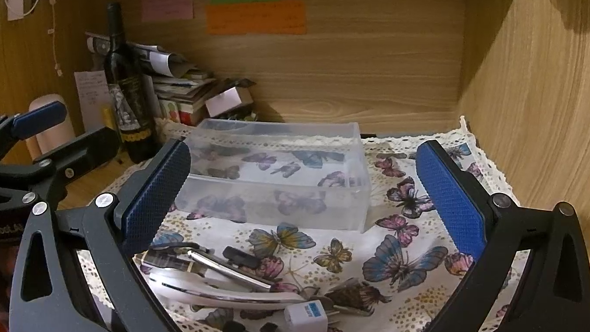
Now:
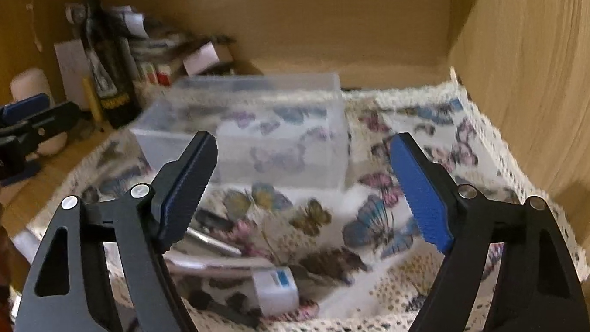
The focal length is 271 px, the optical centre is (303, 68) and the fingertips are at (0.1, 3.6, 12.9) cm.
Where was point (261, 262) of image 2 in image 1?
[290, 295]
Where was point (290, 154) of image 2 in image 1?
[312, 197]
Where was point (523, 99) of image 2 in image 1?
[527, 147]
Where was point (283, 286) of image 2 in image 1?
[315, 316]
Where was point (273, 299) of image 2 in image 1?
[305, 328]
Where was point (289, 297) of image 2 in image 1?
[320, 326]
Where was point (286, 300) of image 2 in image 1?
[316, 328]
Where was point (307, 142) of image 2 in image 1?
[327, 185]
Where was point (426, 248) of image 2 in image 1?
[439, 280]
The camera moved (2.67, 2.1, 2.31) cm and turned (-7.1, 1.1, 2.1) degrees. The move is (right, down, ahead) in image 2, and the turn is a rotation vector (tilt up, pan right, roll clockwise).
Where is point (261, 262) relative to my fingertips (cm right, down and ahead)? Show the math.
Match in image 1: (290, 295)
Lens distortion: too large to triangulate
Depth ~ 17.5 cm
Right of the camera ~ -3.4 cm
Down from the camera ~ 15.6 cm
From the fingertips = (right, down, depth) - fingertips = (-3.4, 15.6, 17.5) - (0.1, 3.6, 12.9) = (-3.5, 12.0, 4.6) cm
Is that point where the fingertips would close? no
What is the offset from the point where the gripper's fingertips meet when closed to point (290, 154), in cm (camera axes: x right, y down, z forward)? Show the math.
Match in image 1: (312, 197)
Lens distortion: too large to triangulate
Depth ~ 25.8 cm
Right of the camera ~ -1.3 cm
Down from the camera ~ 8.5 cm
From the fingertips = (right, down, depth) - fingertips = (-1.3, 8.5, 25.8) - (0.1, 3.6, 12.9) = (-1.4, 4.9, 12.9) cm
Is that point where the fingertips would close? no
